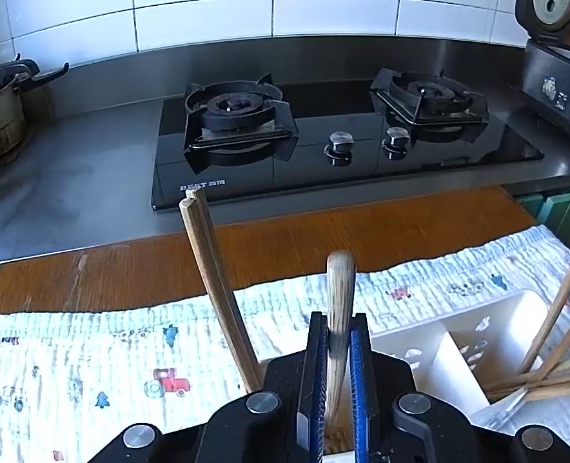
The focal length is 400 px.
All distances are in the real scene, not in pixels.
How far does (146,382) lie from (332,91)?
776 mm

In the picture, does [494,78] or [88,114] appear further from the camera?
[494,78]

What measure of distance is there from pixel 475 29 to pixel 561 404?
105.8 centimetres

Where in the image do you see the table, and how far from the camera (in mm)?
(269, 247), 490 mm

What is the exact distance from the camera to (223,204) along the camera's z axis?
58.2cm

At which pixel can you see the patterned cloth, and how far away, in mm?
(89,388), 338 mm

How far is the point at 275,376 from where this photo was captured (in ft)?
0.320

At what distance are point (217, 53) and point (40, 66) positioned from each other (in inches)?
18.09

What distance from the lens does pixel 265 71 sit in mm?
924

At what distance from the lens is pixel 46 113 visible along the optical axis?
0.840 m

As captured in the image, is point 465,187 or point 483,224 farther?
point 465,187

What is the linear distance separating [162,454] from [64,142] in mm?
863

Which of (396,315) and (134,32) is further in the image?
(134,32)

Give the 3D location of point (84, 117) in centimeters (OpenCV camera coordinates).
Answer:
(-49.1, -26.7, 84.8)

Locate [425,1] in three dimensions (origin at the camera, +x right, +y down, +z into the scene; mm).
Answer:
(357, -620, 890)

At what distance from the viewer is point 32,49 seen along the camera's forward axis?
75.6 centimetres

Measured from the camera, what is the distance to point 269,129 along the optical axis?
2.345 ft

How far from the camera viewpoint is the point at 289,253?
48.0 centimetres

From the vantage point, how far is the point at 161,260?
47.3cm
